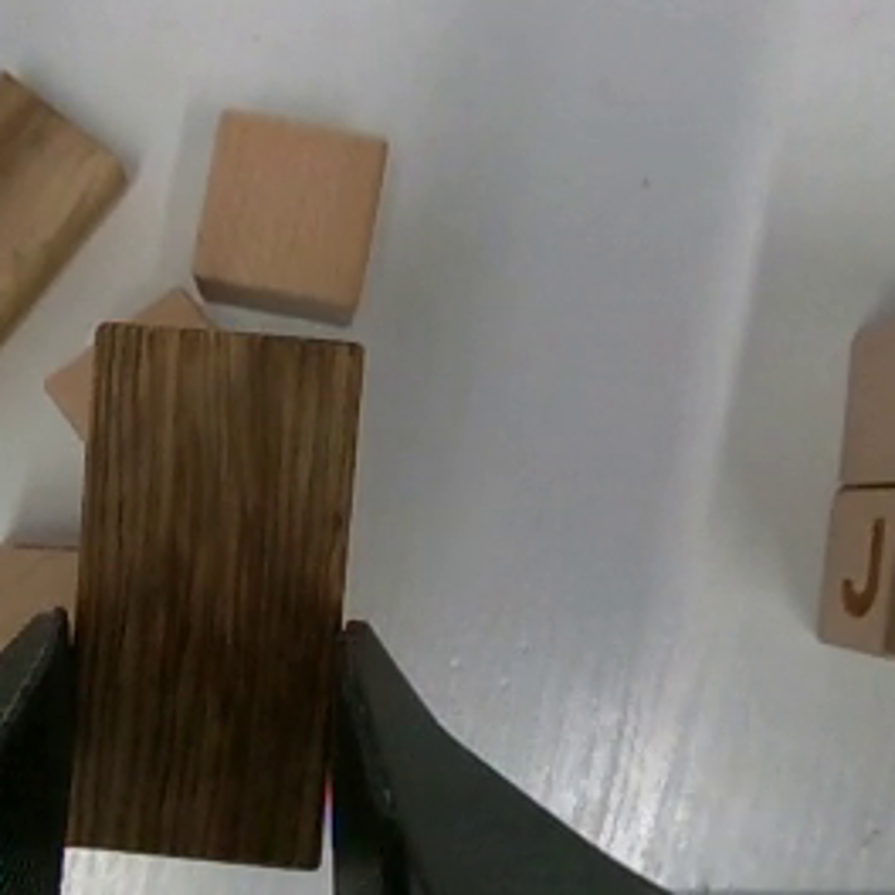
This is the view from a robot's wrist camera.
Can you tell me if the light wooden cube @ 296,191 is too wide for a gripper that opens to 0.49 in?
yes
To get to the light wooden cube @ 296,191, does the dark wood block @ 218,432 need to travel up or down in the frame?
up
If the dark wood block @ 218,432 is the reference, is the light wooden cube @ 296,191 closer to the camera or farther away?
farther
